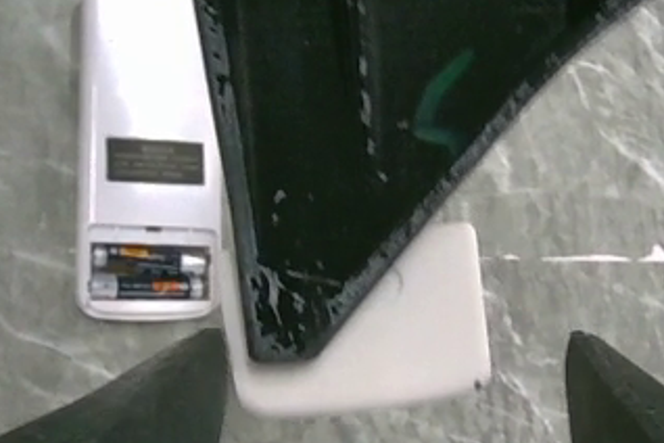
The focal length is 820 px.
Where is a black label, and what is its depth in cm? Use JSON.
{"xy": [138, 161], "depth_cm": 31.5}
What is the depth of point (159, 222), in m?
0.316
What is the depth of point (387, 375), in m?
0.155
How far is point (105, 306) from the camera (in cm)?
30.7
